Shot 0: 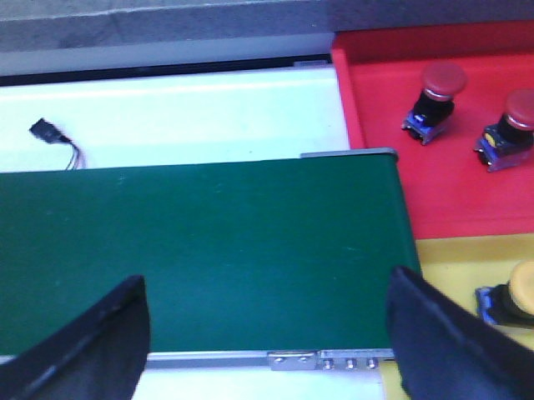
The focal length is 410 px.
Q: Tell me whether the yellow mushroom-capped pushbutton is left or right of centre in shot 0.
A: right
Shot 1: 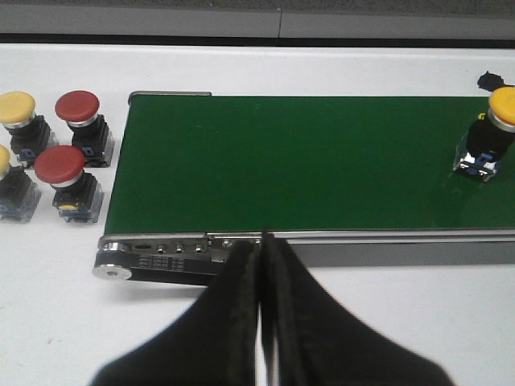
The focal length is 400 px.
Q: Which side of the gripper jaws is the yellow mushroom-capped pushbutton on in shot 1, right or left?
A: left
